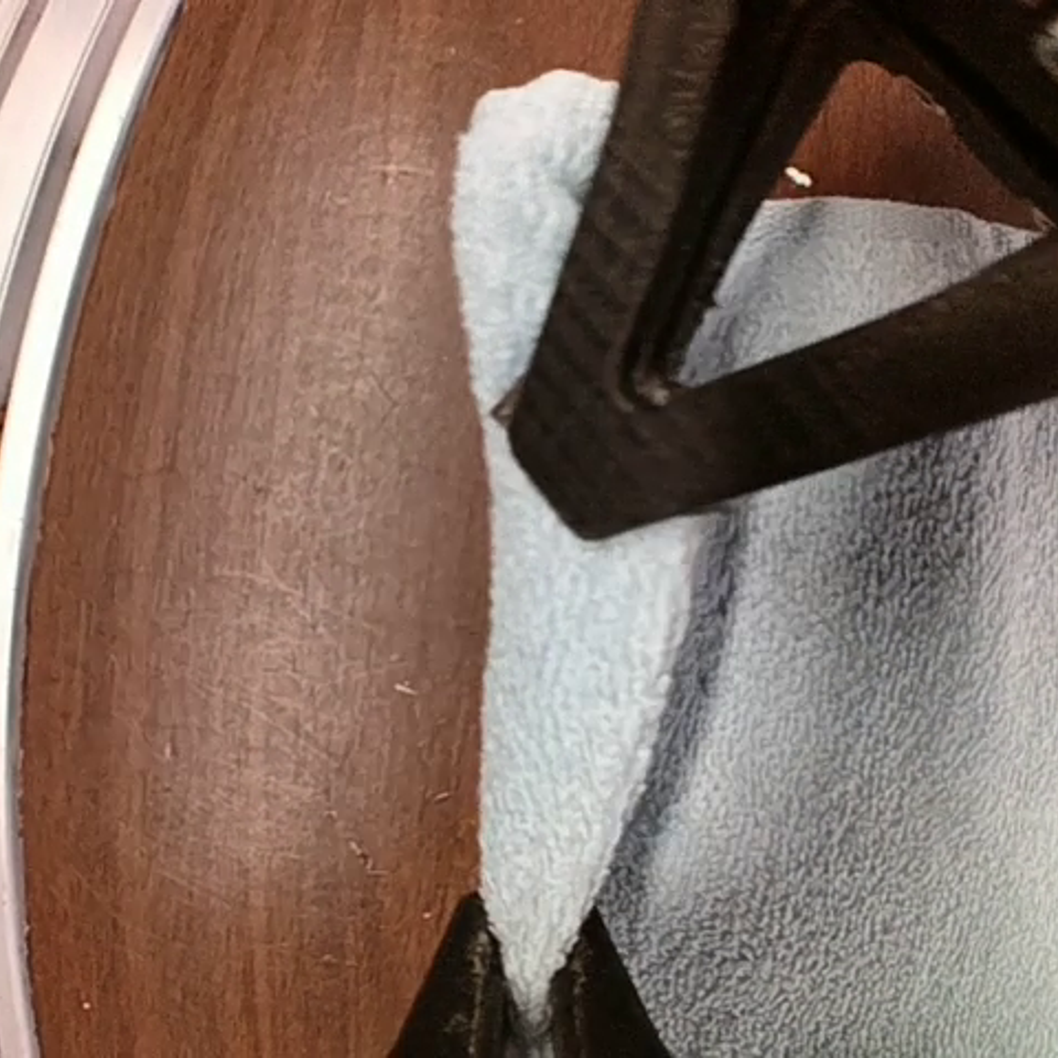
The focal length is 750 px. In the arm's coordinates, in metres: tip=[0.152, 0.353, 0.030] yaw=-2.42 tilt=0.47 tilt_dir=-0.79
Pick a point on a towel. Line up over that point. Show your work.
Towel: pixel (854, 732)
Going straight down, the gripper lands at: (527, 925)
Error right in the image ≈ 0.049 m
Error up in the image ≈ 0.022 m
Image right, in the arm's axes = (cos(yaw), sin(yaw)) = (cos(-2.42), sin(-2.42)) = (-0.751, -0.661)
Image up, in the arm's axes = (-sin(yaw), cos(yaw)) = (0.661, -0.751)
Move = error right × image right + error up × image up = 0.049 × (-0.751, -0.661) + 0.022 × (0.661, -0.751) = (-0.022, -0.049) m
Target = tip + move = (0.152, 0.353) + (-0.022, -0.049) = (0.130, 0.304) m
Distance to move = √((-0.022)² + (-0.049)²) = 0.054 m
Lined up before moving (within 0.02 m)? 0.054 ≥ 0.02, so no
